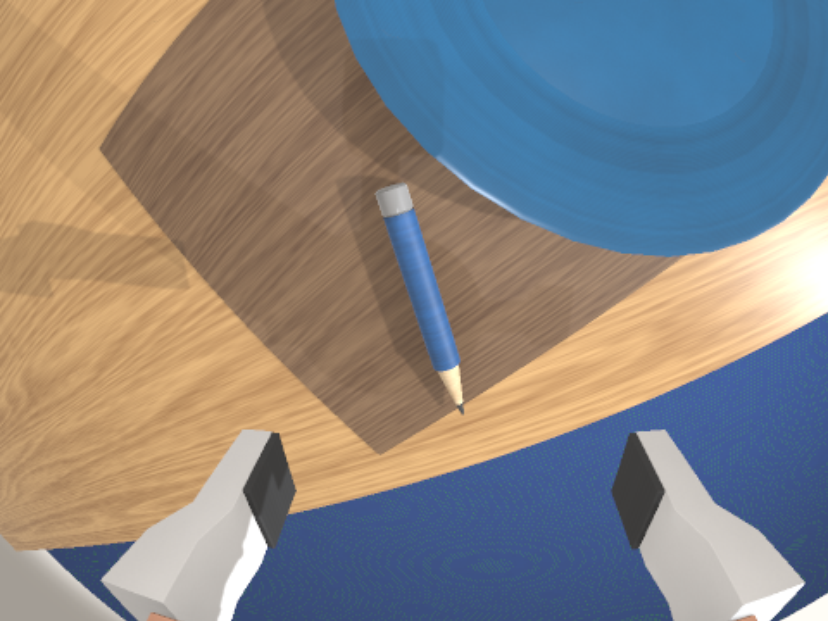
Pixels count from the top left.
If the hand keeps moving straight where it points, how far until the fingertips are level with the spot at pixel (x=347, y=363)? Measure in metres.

0.105 metres.

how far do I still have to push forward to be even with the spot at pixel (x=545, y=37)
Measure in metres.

0.102 metres.

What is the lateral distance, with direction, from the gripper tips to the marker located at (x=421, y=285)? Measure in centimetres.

1.4 centimetres left.

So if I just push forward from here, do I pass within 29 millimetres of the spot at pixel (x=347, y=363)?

No.

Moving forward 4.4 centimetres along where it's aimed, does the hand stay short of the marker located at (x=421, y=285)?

Yes.

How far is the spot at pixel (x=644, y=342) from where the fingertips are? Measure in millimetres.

148 millimetres.

